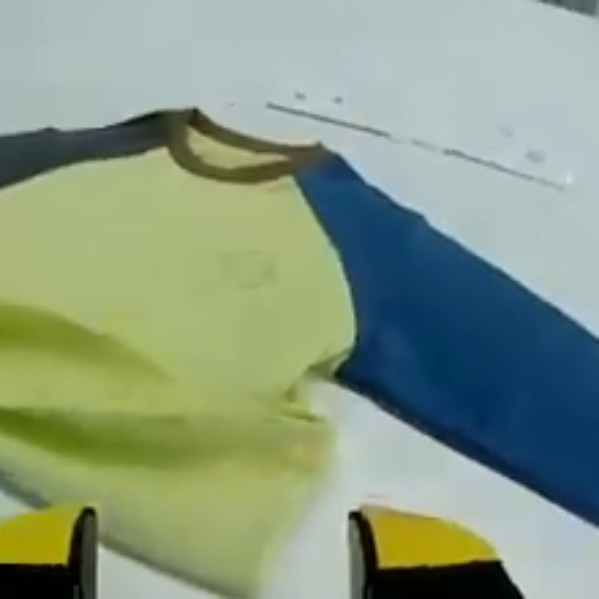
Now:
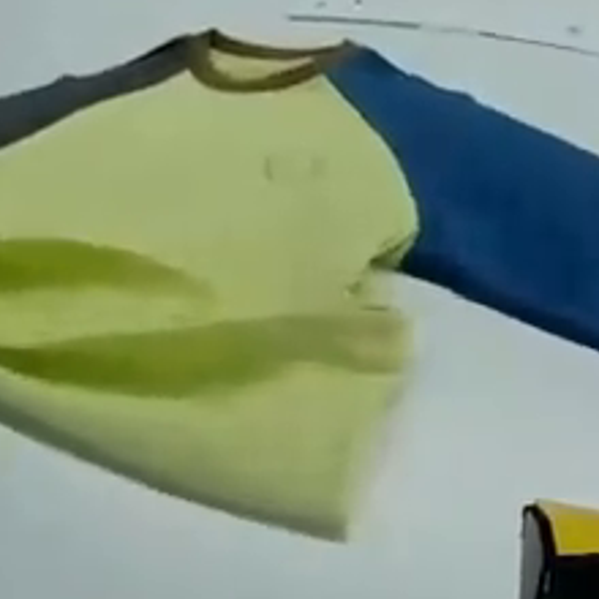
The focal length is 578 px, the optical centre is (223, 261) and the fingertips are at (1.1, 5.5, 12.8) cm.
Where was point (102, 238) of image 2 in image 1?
[68, 311]
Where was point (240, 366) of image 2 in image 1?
[179, 450]
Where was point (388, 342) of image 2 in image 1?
[313, 447]
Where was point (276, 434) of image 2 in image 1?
[205, 512]
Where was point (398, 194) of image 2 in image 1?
[342, 308]
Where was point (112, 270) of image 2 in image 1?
[75, 344]
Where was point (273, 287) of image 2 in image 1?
[216, 383]
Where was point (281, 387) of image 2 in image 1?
[213, 473]
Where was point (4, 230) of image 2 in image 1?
out of view
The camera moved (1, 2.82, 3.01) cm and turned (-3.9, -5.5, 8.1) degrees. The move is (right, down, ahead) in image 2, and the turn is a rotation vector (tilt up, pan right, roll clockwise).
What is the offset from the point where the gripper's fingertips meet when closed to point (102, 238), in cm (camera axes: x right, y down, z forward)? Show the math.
Same point in image 1: (68, 311)
Lens distortion: small
With the camera's turn undone = (68, 311) rotated by (3.9, 5.5, -8.1) degrees = (132, 288)
Shift in y = 288 - 238 = 50 px
Pixels from centre = 288 - 261 = 27 px
Depth = (focal length × move down - pixels from centre × move ahead) / shift = (578 × 2.82 - 27 × 3.01) / 50 = (1629.96 - 81.27) / 50 = 1548.69 / 50 = 31.0 cm
Right of the camera = (x - centre x) × depth / focal length = (102 - 223) × 31.0 / 578 = -6.5 cm
Down from the camera = (y - centre y) × depth / focal length = (238 - 261) × 31.0 / 578 = -1.2 cm
Offset = (right, down, depth) - fingertips = (-6.5, -1.2, 31.0) - (1.1, 5.5, 12.8) = (-7.6, -6.7, 18.2) cm
If I closed now, would that point be between the fingertips? no
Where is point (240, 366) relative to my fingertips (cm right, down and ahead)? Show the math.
Same point in image 1: (179, 450)
Lens distortion: too large to triangulate
Estimated depth ≈ 22.9 cm
Right of the camera = (x - centre x) × depth / focal length = (240 - 223) × 22.9 / 578 = 0.7 cm
Down from the camera = (y - centre y) × depth / focal length = (366 - 261) × 22.9 / 578 = 4.2 cm
Offset = (right, down, depth) - fingertips = (0.7, 4.2, 22.9) - (1.1, 5.5, 12.8) = (-0.4, -1.3, 10.1) cm
If I closed now, would that point be between the fingertips? no
